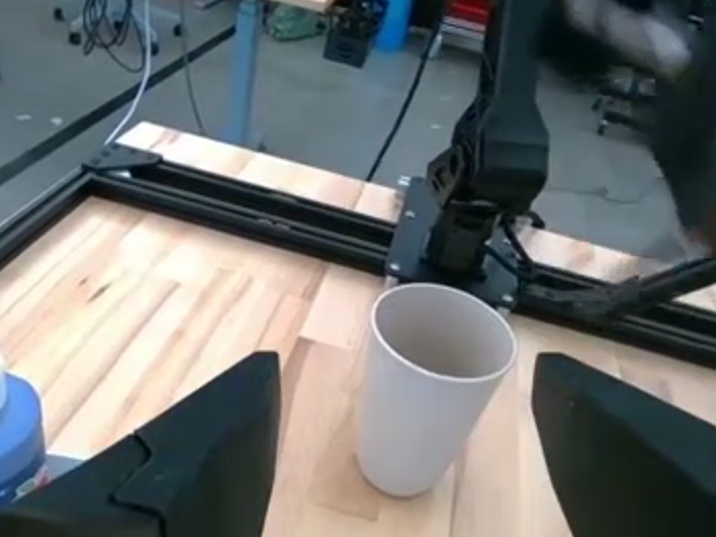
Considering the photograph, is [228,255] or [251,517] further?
[228,255]

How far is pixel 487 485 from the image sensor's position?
0.447 m

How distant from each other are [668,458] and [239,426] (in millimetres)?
49

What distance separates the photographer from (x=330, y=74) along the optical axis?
140.97 inches

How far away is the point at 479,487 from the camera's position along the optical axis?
1.456ft

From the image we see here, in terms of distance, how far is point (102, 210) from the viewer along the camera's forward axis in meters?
0.624

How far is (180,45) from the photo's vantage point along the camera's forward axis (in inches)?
135.33

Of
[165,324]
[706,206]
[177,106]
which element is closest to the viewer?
[706,206]

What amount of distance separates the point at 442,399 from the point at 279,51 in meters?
3.632

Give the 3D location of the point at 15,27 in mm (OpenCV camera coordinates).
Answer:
(-1689, -1187, 3205)

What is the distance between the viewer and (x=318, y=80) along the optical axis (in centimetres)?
348.4

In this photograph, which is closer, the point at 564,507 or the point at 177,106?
the point at 564,507

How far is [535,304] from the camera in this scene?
615 millimetres

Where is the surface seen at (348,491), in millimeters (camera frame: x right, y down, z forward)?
(-6, 143, 420)

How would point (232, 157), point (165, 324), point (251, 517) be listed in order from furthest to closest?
point (232, 157) → point (165, 324) → point (251, 517)

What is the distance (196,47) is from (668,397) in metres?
3.379

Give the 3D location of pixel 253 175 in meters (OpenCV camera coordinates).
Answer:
(-0.116, -0.102, 0.724)

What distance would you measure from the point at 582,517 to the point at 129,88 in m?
3.141

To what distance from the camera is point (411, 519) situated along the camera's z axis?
0.413m

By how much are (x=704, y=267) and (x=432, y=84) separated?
341.9 cm

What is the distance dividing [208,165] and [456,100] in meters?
3.137

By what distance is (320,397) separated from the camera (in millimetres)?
483
